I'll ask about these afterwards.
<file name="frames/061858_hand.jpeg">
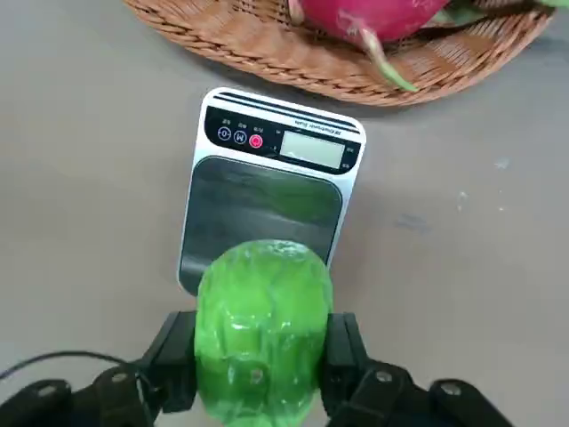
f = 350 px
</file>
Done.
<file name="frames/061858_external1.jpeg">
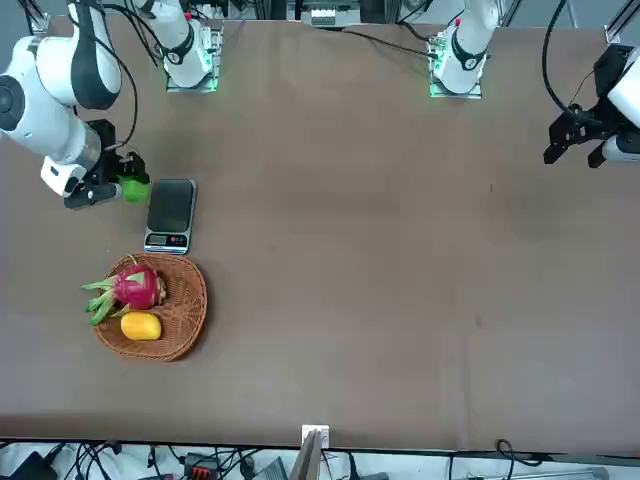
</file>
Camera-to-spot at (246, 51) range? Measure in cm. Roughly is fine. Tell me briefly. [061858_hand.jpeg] About 24 cm from the camera.
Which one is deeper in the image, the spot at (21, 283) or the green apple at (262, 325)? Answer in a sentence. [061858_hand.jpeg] The spot at (21, 283) is further away.
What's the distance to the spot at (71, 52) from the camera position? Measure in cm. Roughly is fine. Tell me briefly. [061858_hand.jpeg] 31 cm, roughly.
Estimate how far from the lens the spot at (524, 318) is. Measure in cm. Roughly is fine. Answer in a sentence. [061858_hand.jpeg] It's about 36 cm away.
